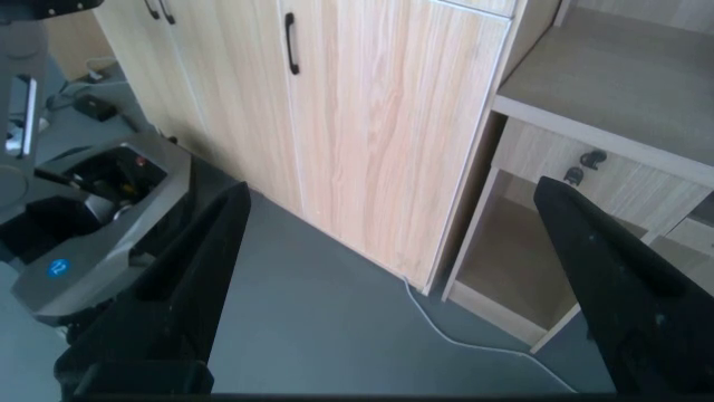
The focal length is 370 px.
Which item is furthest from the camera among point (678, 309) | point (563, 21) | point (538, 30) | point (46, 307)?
point (46, 307)

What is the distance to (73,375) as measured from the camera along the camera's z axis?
0.218 feet

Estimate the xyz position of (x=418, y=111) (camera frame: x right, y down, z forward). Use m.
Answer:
(0.116, -0.189, 0.686)

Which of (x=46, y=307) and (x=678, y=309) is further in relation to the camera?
(x=46, y=307)

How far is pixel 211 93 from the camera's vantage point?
1029mm

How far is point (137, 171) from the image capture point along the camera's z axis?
1.08 meters

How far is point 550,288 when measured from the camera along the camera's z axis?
1.00 metres

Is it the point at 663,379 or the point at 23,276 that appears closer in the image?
the point at 663,379

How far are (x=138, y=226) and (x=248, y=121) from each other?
1.339ft

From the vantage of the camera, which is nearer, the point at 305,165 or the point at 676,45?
the point at 676,45

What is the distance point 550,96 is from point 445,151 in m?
0.20

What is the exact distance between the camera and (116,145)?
1.13 meters

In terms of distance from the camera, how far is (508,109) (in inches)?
23.19

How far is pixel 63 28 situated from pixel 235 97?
121.5 cm

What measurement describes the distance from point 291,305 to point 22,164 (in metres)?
0.74

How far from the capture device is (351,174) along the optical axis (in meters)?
0.91

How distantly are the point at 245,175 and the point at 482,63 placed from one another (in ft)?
2.84

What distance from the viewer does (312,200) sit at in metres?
1.08

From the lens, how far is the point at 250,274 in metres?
1.15

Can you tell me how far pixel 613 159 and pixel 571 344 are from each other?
2.254 ft

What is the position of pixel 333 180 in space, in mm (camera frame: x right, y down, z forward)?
(-65, -81, 968)

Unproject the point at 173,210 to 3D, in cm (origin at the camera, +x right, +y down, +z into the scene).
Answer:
(-52.7, -0.3, 103.9)

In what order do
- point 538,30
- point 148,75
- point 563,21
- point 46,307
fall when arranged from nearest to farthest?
point 538,30, point 563,21, point 46,307, point 148,75
